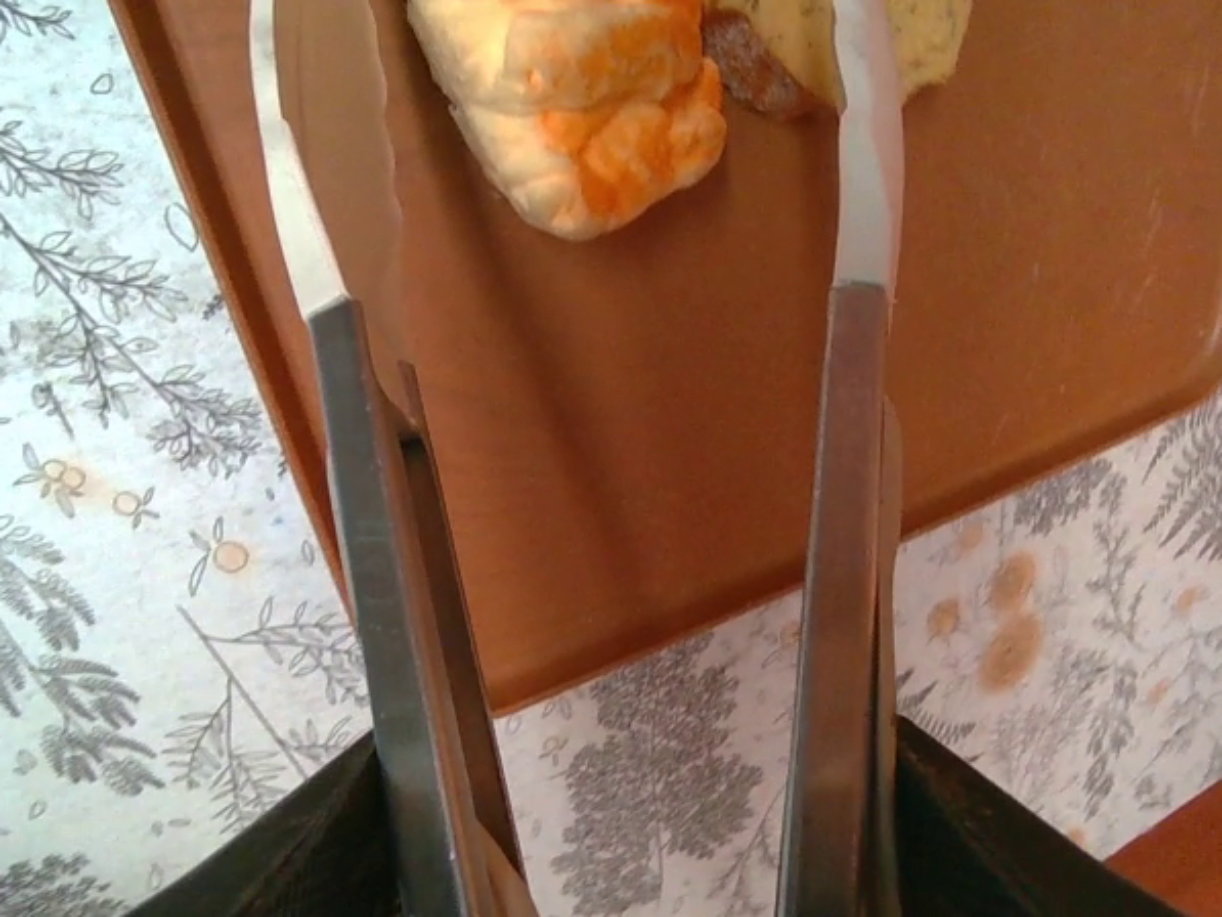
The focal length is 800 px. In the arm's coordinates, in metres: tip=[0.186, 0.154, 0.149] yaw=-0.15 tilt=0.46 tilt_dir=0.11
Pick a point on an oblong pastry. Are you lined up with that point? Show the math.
Oblong pastry: pixel (584, 95)
Going straight down, the gripper lands at: (637, 757)
Offset right in the picture ~ 0.034 m, after correcting for the viewing angle (in raw pixels, the point is left of the landing spot)
Offset up in the picture ~ 0.082 m
Picture right, in the arm's axes = (cos(yaw), sin(yaw)) = (cos(-0.15), sin(-0.15)) = (0.989, -0.149)
Picture up, in the arm's axes = (-sin(yaw), cos(yaw)) = (0.149, 0.989)
Move = offset right * picture right + offset up * picture up = 0.034 * (0.989, -0.149) + 0.082 * (0.149, 0.989) = (0.046, 0.076) m
Target = tip + move = (0.186, 0.154) + (0.046, 0.076) = (0.232, 0.230) m
Length of the move = sqrt(0.046**2 + 0.076**2) = 0.089 m
Lined up (within 0.02 m)? 0.089 >= 0.02, so no
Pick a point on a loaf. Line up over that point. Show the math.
Loaf: pixel (766, 37)
Going straight down, the gripper lands at: (637, 757)
Offset right in the picture ~ 0.091 m
Offset up in the picture ~ 0.099 m
Picture right, in the arm's axes = (cos(yaw), sin(yaw)) = (cos(-0.15), sin(-0.15)) = (0.989, -0.149)
Picture up, in the arm's axes = (-sin(yaw), cos(yaw)) = (0.149, 0.989)
Move = offset right * picture right + offset up * picture up = 0.091 * (0.989, -0.149) + 0.099 * (0.149, 0.989) = (0.105, 0.084) m
Target = tip + move = (0.186, 0.154) + (0.105, 0.084) = (0.291, 0.238) m
Length of the move = sqrt(0.105**2 + 0.084**2) = 0.134 m
Lined up already (within 0.02 m)? 0.134 >= 0.02, so no
